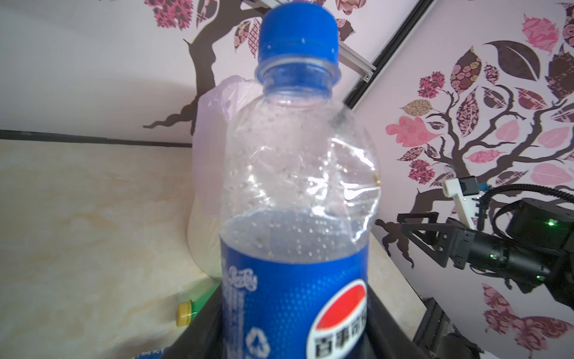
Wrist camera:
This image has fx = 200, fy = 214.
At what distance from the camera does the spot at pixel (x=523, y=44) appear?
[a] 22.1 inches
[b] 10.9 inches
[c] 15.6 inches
a
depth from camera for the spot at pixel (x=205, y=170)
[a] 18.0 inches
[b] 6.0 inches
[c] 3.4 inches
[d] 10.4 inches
d
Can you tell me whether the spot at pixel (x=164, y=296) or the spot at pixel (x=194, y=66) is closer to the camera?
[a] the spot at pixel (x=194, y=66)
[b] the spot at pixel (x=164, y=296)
b
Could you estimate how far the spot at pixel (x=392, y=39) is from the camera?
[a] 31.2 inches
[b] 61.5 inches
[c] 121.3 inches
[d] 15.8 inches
a
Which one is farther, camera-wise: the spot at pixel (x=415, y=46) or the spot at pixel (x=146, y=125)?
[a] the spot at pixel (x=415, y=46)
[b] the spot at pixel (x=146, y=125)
a
